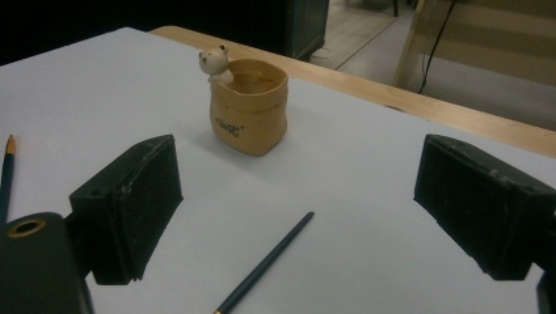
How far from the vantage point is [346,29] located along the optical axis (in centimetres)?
262.6

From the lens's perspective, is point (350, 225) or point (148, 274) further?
point (350, 225)

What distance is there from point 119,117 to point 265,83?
0.19m

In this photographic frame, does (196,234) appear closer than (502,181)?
No

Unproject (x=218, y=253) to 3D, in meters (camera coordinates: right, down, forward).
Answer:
(-0.047, 0.076, 0.225)

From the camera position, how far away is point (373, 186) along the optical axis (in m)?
0.28

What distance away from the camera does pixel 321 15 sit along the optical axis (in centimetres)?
195.3

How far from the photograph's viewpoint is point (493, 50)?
1229mm

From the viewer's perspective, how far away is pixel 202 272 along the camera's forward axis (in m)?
0.21

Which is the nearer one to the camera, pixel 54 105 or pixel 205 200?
pixel 205 200

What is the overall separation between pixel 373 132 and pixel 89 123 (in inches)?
13.57

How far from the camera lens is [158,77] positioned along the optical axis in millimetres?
433

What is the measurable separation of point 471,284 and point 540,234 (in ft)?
0.60

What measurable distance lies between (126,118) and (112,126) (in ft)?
0.07

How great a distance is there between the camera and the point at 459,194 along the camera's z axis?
79 millimetres

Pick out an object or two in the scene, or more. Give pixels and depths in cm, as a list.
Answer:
- tan holder (249, 109): 26.5 cm

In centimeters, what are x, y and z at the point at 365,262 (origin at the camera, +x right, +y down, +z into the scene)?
(6.8, 8.2, 22.0)

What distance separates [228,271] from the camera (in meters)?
0.21
